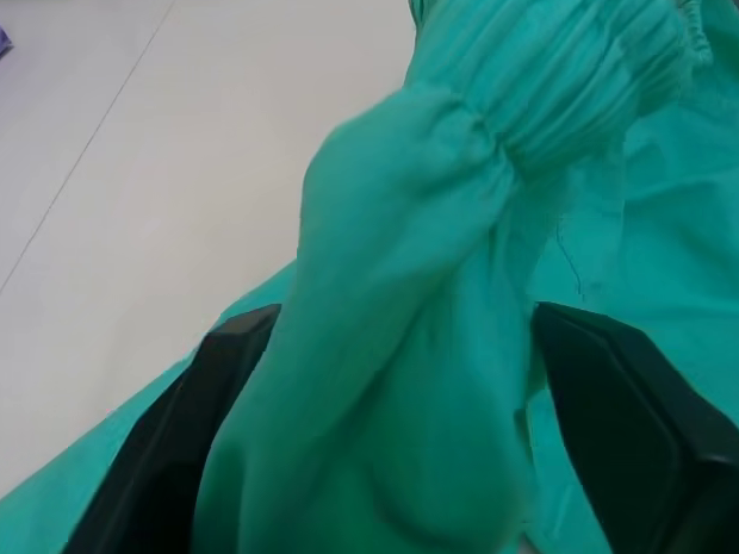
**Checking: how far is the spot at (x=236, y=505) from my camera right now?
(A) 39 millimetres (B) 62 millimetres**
B

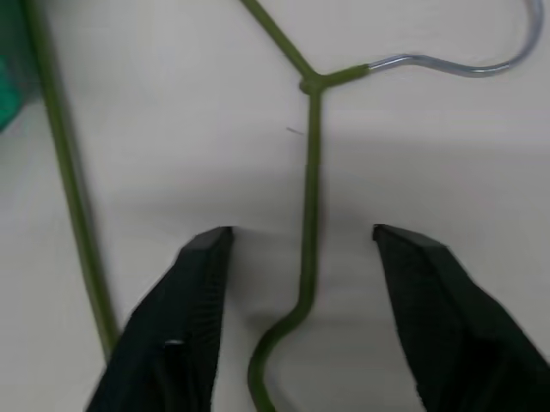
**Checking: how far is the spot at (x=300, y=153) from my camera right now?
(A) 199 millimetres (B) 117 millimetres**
B

